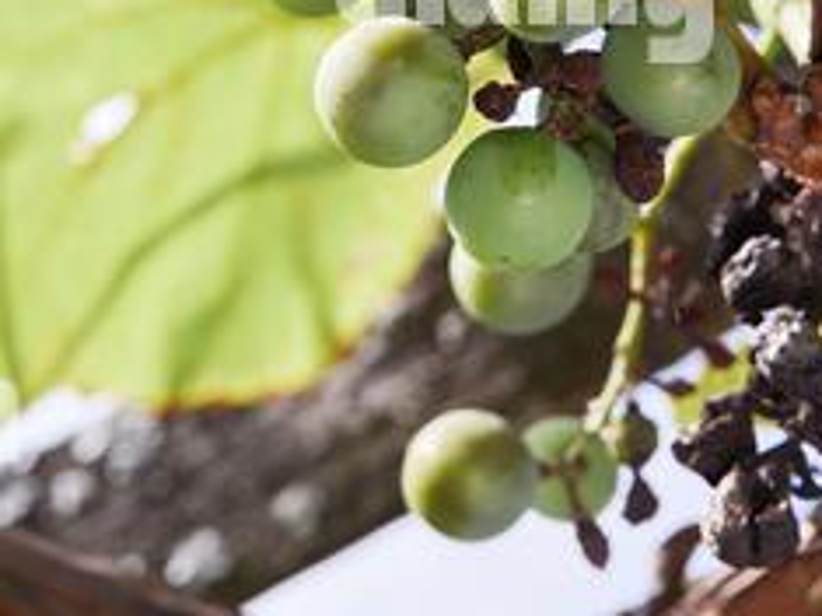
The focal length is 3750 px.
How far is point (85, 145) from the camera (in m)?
0.51
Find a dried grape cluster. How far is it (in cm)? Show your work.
Position in the image: (802, 376)
Opposite edges: (781, 561), (806, 187)
Size in the image = √((806 - 781)² + (561 - 187)²) = 375 px
Real size ≈ 3.6 cm
Depth = focal length × real size / size in the image = 3750 × 3.6 / 375 = 36.0 cm
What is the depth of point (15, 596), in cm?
44.7
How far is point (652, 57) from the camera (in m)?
0.33
